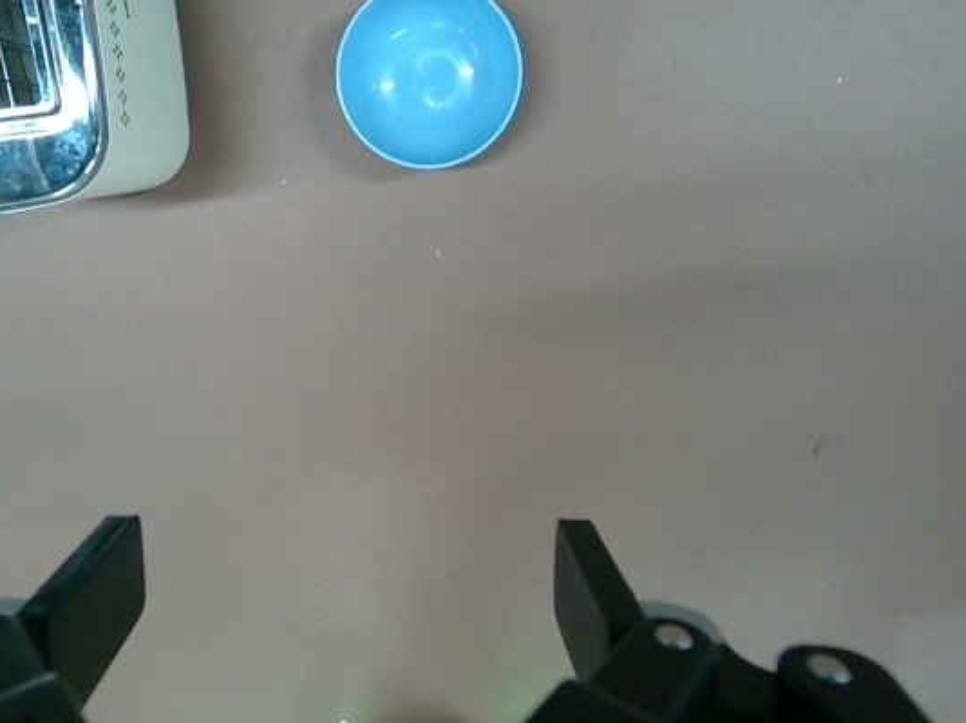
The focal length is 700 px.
The blue bowl at <429, 67> relative to the end effector axis, up/down, as seen from the wrist camera, in centimetres? Use signs: + is up.
20.4
By how much should the gripper move forward to bring its tips level with the blue bowl at <429, 67>, in centimetres?
39.0
You're trying to reach the blue bowl at <429, 67>. Move left or right?
right
